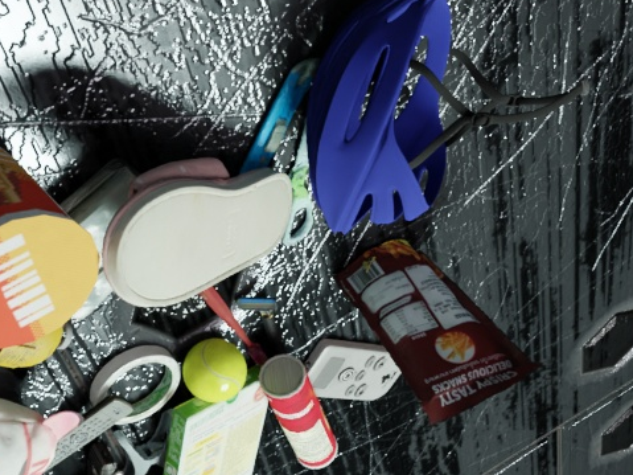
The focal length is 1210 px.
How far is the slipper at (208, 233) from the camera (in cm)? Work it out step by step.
Edge pixels: (105, 276), (288, 175)
Actual span across the line of sight: about 17.8 cm
Span in the image = sqrt((288 - 105)^2 + (276 - 175)^2) = 209 px
Depth = focal length * actual span / span in the image = 1210 * 17.8 / 209 = 103.1 cm
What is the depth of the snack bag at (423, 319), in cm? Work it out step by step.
Edge pixels: (383, 241), (488, 398)
Actual span across the line of sight: about 19.3 cm
Span in the image = sqrt((488 - 383)^2 + (398 - 241)^2) = 189 px
Depth = focal length * actual span / span in the image = 1210 * 19.3 / 189 = 123.6 cm
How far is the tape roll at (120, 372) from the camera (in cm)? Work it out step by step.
Edge pixels: (90, 385), (179, 385)
Actual span across the line of sight: about 9.0 cm
Span in the image = 179 - 90 = 89 px
Depth = focal length * actual span / span in the image = 1210 * 9.0 / 89 = 122.4 cm
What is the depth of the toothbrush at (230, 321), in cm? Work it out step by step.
Edge pixels: (205, 289), (263, 363)
Actual span across the line of sight: about 9.6 cm
Span in the image = sqrt((263 - 205)^2 + (363 - 289)^2) = 94 px
Depth = focal length * actual span / span in the image = 1210 * 9.6 / 94 = 123.6 cm
